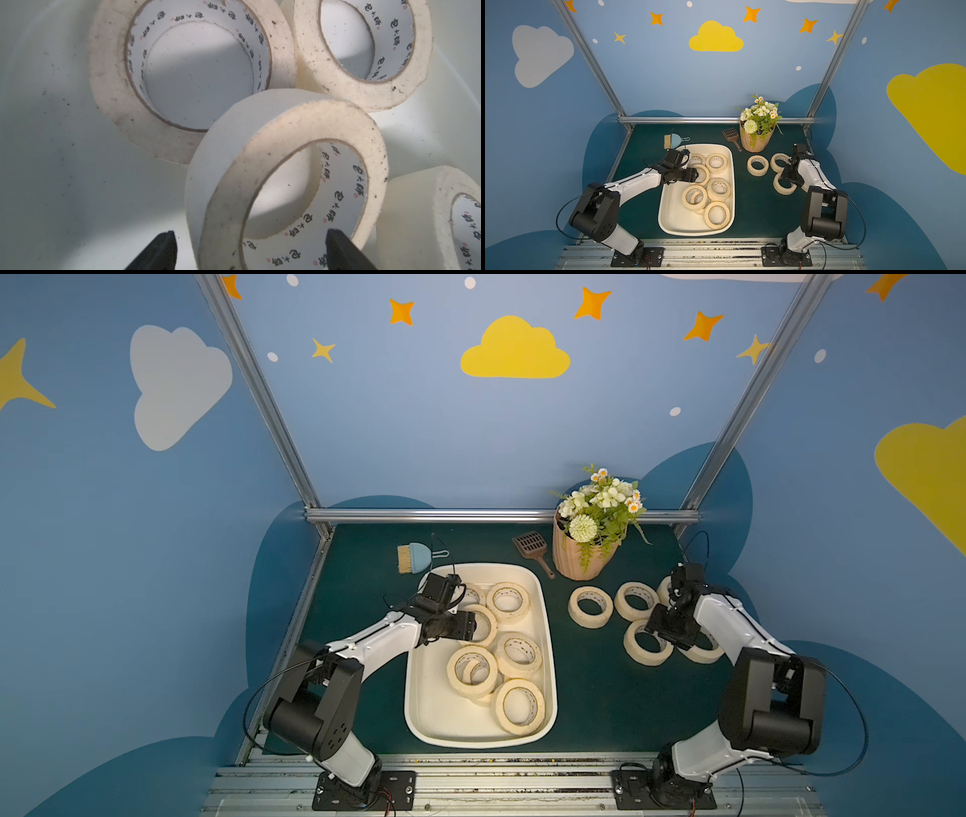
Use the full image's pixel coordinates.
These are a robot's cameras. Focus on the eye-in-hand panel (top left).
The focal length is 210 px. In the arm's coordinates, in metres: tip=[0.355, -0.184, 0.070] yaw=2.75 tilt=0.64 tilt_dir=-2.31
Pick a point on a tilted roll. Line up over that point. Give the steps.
Tilted roll: pixel (280, 139)
Going straight down, the gripper lands at: (234, 194)
Offset right in the picture ≈ 0.007 m
Offset up in the picture ≈ 0.036 m
Picture right, in the arm's axes = (cos(yaw), sin(yaw)) = (cos(2.75), sin(2.75)) = (-0.924, 0.382)
Picture up, in the arm's axes = (-sin(yaw), cos(yaw)) = (-0.382, -0.924)
Move = offset right · picture right + offset up · picture up = 0.007 · (-0.924, 0.382) + 0.036 · (-0.382, -0.924) = (-0.020, -0.031) m
New position = tip + move = (0.355, -0.184) + (-0.020, -0.031) = (0.335, -0.215) m
Distance to move = √((-0.020)² + (-0.031)²) = 0.037 m
Lined up before the move (within 0.02 m)? 0.037 ≥ 0.02, so no
